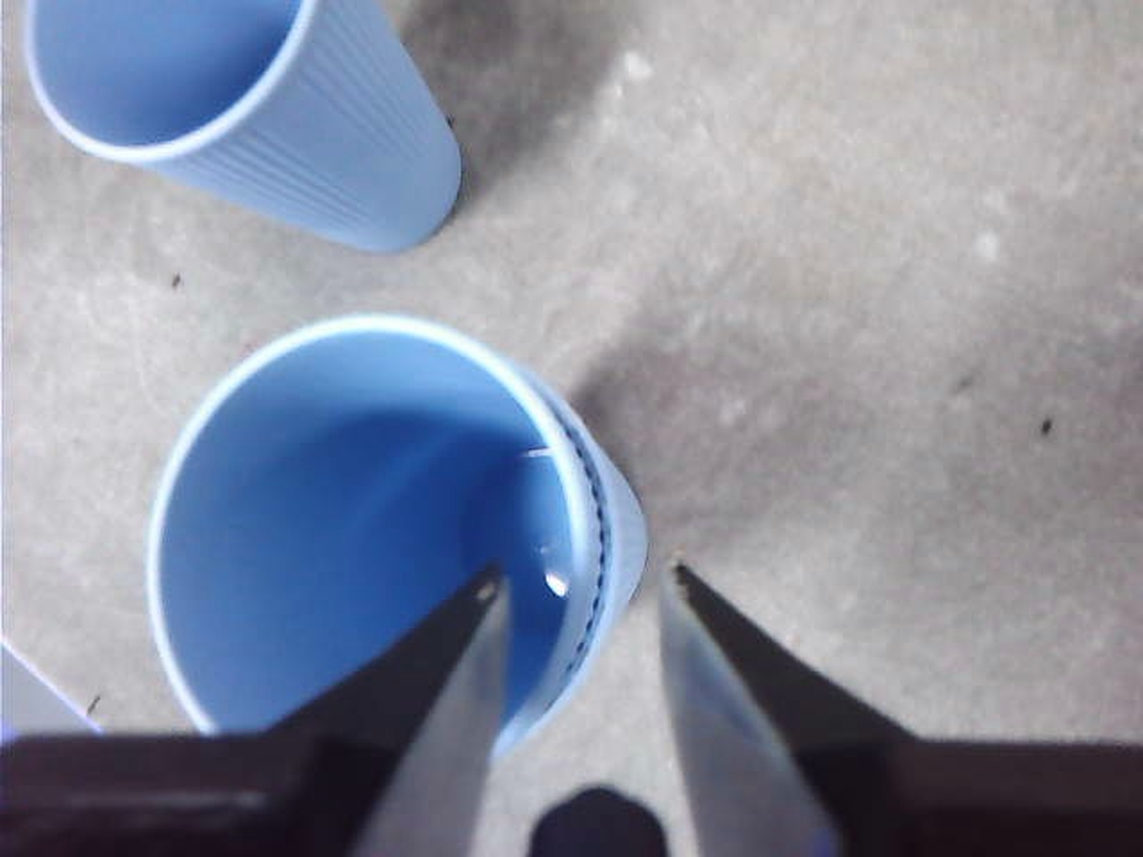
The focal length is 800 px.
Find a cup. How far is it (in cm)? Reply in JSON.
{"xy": [292, 108], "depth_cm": 18.9}
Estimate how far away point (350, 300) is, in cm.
28.8
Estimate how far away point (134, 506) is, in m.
0.30
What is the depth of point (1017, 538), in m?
0.23
